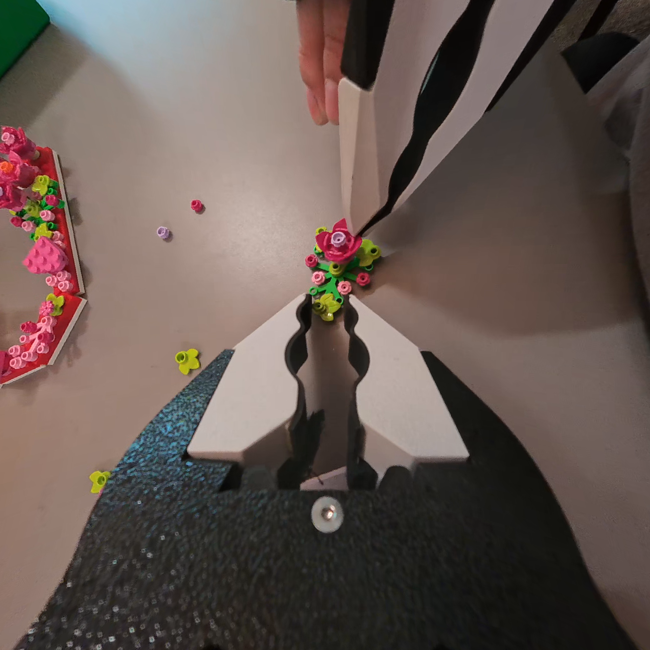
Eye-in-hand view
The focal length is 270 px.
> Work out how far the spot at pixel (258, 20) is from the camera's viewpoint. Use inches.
8.1 inches
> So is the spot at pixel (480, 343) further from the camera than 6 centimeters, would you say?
yep
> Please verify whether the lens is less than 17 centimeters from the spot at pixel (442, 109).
yep
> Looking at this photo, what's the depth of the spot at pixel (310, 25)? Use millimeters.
91 millimeters
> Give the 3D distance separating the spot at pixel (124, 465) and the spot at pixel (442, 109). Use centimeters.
14.4 centimeters
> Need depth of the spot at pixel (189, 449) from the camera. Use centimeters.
6.4 centimeters
